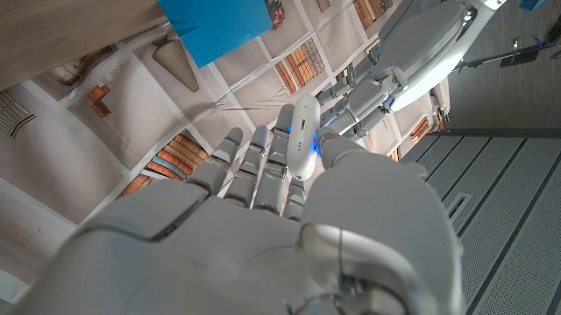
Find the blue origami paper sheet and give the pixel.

(215, 25)

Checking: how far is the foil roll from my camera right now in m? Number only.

no foil roll in view

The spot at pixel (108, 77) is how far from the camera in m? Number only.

0.454

